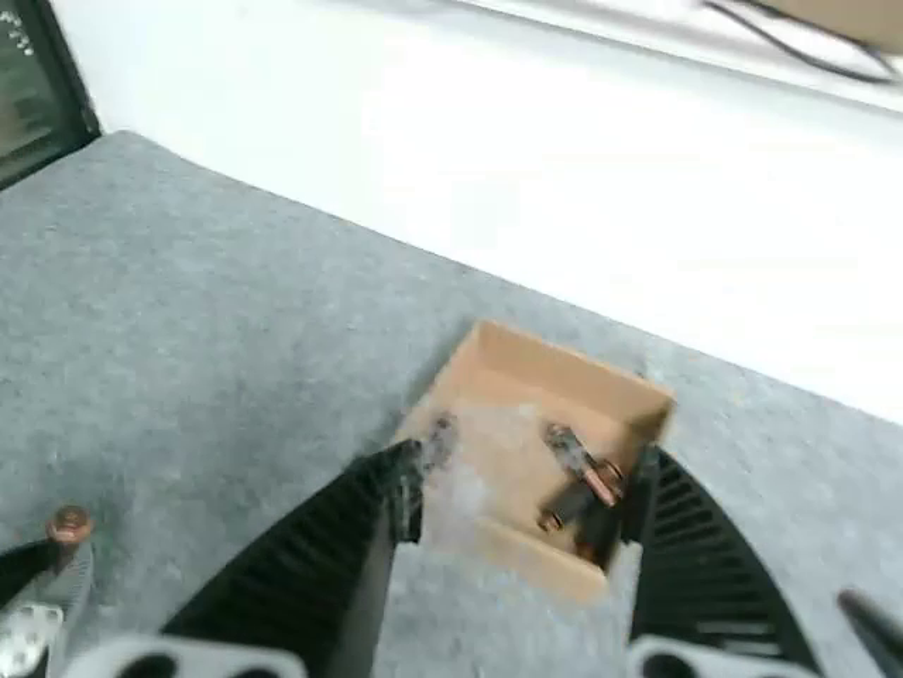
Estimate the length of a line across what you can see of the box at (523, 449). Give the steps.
Physical span ≈ 16.0 cm
Endpoints: (483, 555), (562, 349)
Span in pixels = √((562 - 483)² + (555 - 349)²) = 221 px
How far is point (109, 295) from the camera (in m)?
0.551
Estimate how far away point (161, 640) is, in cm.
7.2
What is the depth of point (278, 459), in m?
0.451
